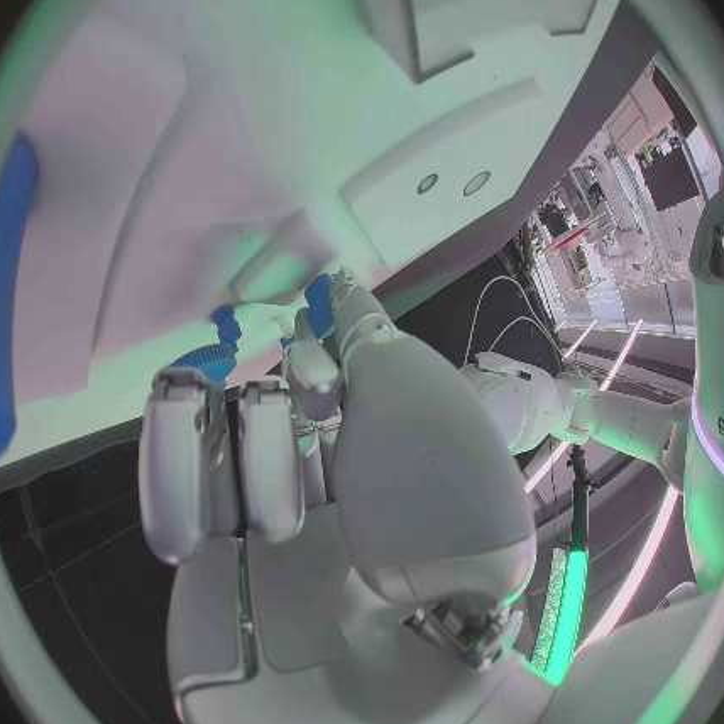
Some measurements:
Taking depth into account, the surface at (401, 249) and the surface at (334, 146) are 11.7 cm apart.
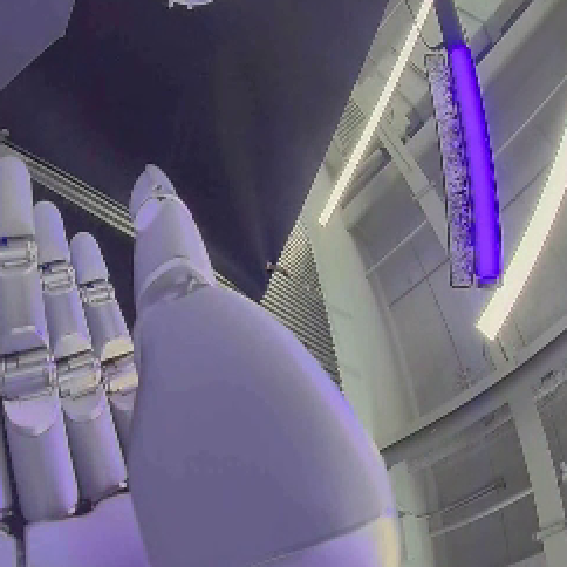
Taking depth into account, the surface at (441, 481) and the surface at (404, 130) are 271.3 cm apart.
